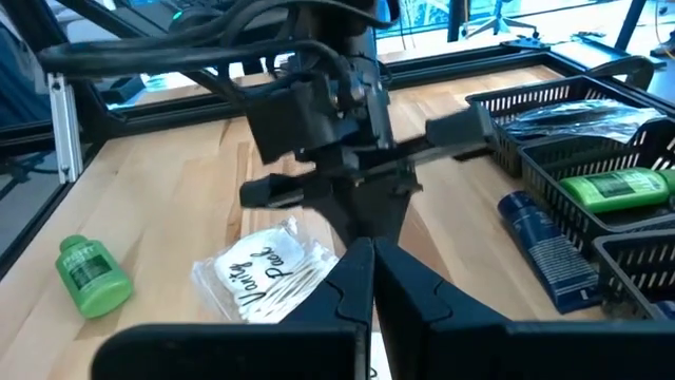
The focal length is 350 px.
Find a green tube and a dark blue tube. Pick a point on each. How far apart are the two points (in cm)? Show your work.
Green tube: pixel (631, 188), depth: about 29.1 cm
Dark blue tube: pixel (565, 273), depth: about 25.0 cm
Gap across the image: about 10.4 cm
Depth gap = 29.1 - 25.0 = 4.1 cm
Distance = sqrt(gap across the image^2 + depth gap^2) = sqrt(10.4^2 + 4.1^2) = 11.2 cm
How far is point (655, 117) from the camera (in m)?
0.299
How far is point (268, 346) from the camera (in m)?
0.035
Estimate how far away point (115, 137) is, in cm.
53.1
